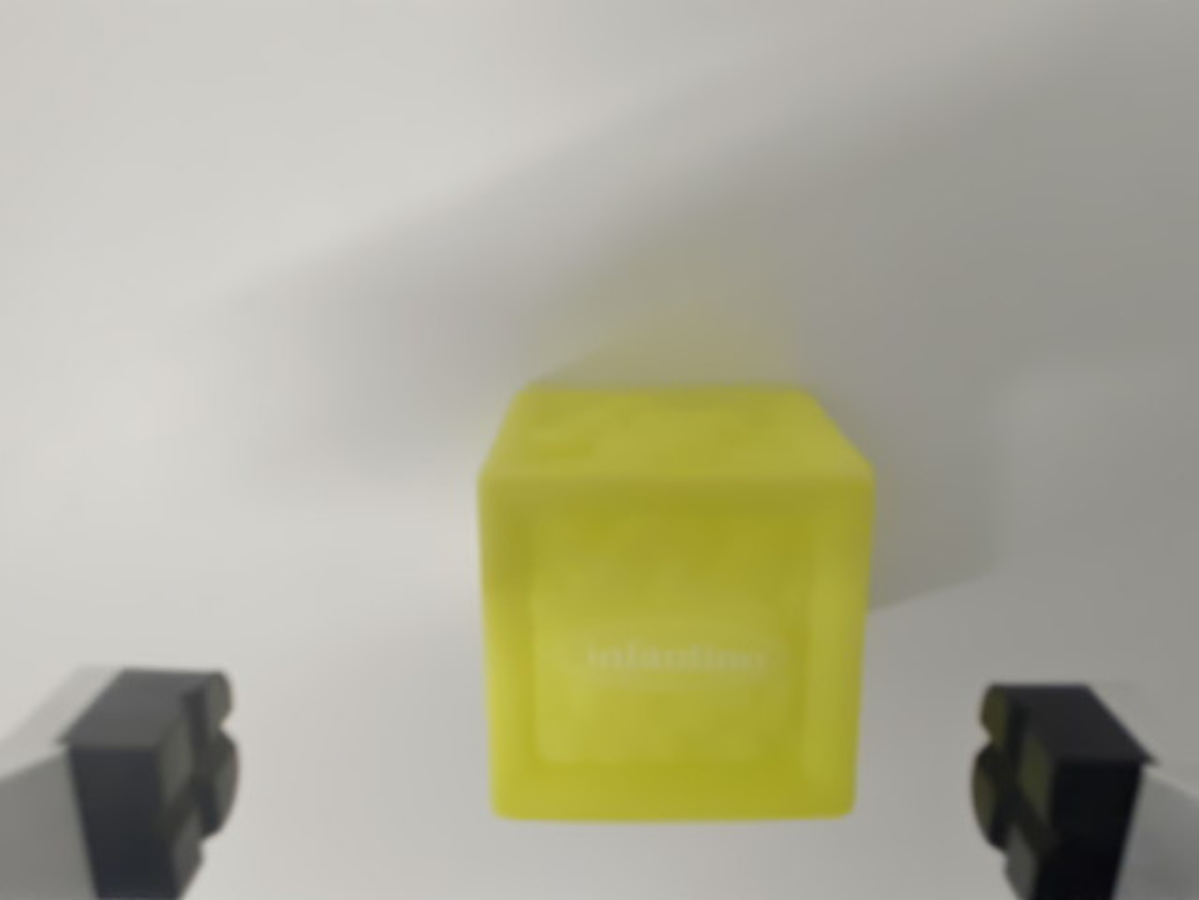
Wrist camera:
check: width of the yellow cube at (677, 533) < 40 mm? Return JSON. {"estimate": false}
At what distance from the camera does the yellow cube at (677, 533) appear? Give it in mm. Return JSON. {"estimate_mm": 129}
